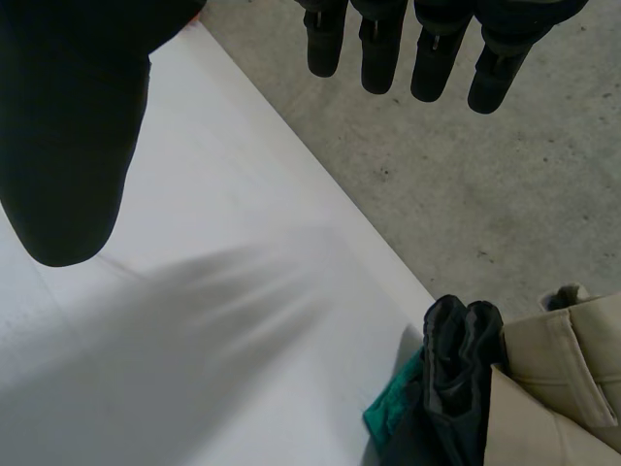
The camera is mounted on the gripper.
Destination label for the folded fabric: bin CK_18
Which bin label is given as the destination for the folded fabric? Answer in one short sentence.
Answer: The folded fabric should go to bin CK_18.
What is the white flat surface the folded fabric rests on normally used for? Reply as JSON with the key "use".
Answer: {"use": "holding or working on things"}
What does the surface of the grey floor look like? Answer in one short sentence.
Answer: It is mottled and speckled with small dark spots.
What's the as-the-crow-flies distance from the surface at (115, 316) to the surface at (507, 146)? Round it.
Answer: 23 inches
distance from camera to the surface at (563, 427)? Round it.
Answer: 7 inches
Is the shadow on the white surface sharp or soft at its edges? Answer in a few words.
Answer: Soft and blurry.
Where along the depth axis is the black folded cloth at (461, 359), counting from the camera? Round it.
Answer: 11 inches
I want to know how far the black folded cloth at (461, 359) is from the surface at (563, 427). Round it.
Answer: 3 inches
